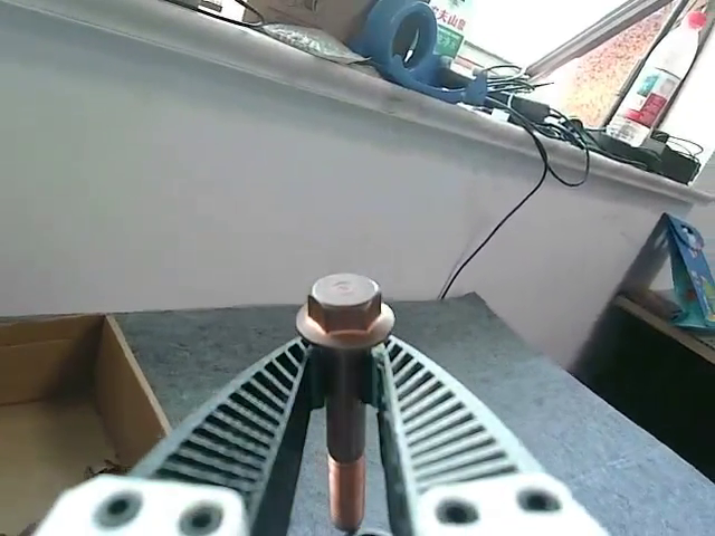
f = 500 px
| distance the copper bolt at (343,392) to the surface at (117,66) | 323 millimetres. |
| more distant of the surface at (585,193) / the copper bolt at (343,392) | The surface at (585,193). |
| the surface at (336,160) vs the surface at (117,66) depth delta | 141 millimetres. |
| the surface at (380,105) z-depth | 455 millimetres. |
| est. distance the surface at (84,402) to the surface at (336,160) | 291 millimetres. |
